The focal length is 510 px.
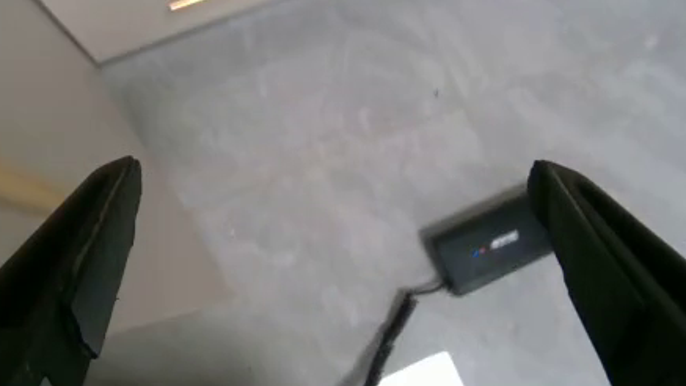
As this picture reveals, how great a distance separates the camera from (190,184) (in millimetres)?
788

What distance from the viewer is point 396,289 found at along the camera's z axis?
2.584 feet

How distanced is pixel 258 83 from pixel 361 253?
31.9 cm

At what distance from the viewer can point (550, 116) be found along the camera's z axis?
851 millimetres

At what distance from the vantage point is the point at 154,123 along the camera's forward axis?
804 mm

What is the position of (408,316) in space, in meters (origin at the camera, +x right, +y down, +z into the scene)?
(0.095, 0.182, 0.772)

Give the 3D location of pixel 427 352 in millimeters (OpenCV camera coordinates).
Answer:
(121, 232, 764)

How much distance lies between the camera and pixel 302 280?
0.776 meters

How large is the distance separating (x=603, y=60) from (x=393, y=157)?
1.262 ft

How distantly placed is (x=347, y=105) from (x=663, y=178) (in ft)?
1.659

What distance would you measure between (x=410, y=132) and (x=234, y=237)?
1.063ft

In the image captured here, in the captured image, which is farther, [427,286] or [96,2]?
[427,286]

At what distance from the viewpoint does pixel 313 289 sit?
776 mm

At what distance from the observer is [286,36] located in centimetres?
84.9

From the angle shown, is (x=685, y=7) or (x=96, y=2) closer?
(x=96, y=2)

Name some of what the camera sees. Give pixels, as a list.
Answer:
- cable [379,366]

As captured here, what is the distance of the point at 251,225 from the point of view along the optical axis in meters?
0.786
